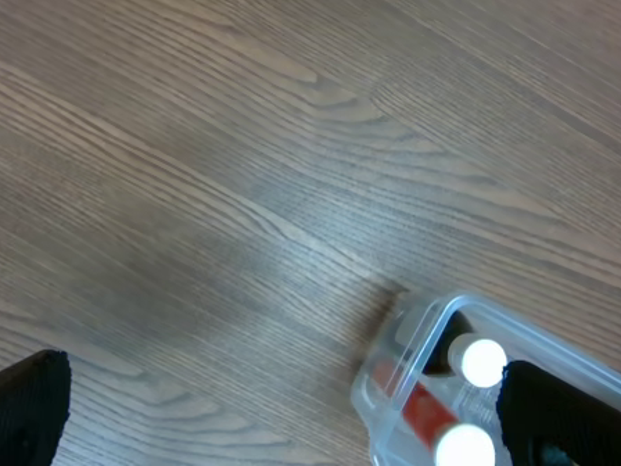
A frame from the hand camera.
[request] How far away along the pointing direction is the bottle caps from the gripper fingertips (millimeters)?
[reply] roughly 140 millimeters
[request] What's the sideways correction so the jaws line up with the bottle caps (millimeters)?
[reply] 124 millimeters right
